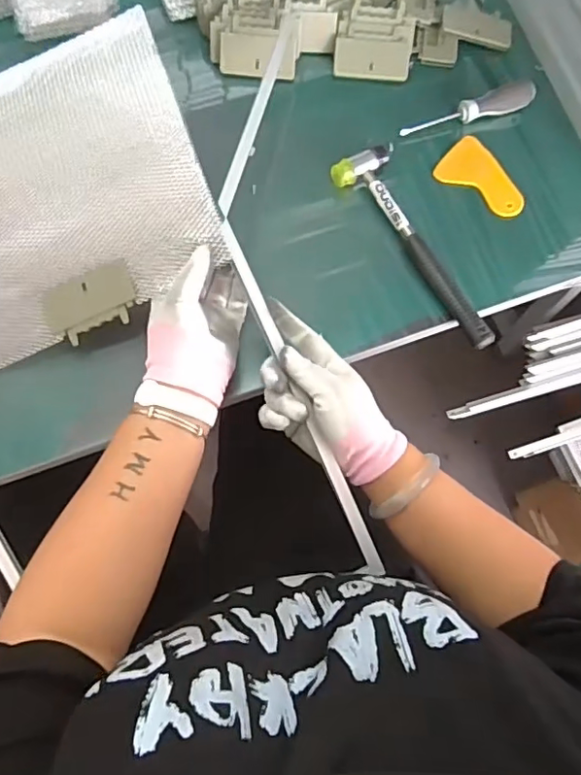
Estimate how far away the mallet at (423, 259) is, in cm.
56.5
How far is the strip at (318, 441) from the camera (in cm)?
47.9
